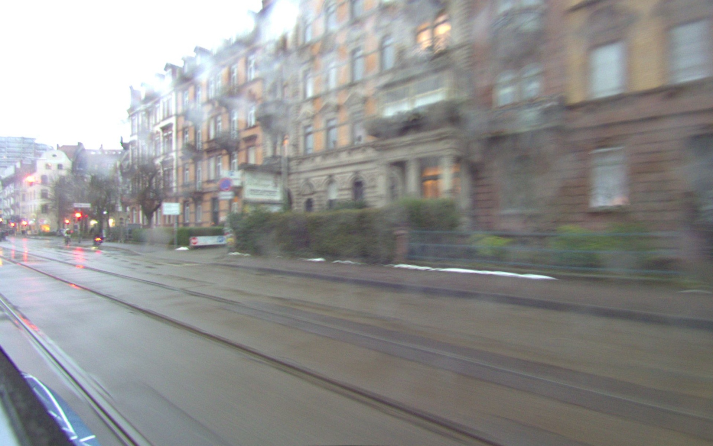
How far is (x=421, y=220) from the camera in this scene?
43.3 ft

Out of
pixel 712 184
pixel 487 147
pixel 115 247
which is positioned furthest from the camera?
pixel 115 247

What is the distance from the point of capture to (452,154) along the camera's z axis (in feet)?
51.2

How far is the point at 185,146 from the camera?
3736 cm

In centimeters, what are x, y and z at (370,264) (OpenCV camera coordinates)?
(70, 150, 1340)

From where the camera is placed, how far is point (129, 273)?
42.6 ft

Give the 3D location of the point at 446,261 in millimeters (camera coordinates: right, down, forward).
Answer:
(3330, 1324, 12852)

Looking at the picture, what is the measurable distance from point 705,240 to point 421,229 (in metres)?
7.29

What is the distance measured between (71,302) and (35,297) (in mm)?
1400

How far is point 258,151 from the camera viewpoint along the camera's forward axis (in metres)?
28.6

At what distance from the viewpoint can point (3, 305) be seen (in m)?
7.48

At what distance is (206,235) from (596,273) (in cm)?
2193

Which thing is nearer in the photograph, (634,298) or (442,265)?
(634,298)

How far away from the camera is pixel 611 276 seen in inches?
349

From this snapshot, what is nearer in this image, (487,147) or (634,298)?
(634,298)

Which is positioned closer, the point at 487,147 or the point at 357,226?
the point at 357,226

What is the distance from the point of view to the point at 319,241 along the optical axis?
15.2m

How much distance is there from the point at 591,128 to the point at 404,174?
329 inches

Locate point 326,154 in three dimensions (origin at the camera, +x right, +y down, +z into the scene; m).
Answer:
(-1.55, -4.14, 23.34)

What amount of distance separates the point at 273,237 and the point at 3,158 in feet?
119

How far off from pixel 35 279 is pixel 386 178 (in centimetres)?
1385

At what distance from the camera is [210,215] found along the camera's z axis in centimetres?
3343

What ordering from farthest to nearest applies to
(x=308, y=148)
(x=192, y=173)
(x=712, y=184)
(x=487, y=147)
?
(x=192, y=173) → (x=308, y=148) → (x=487, y=147) → (x=712, y=184)
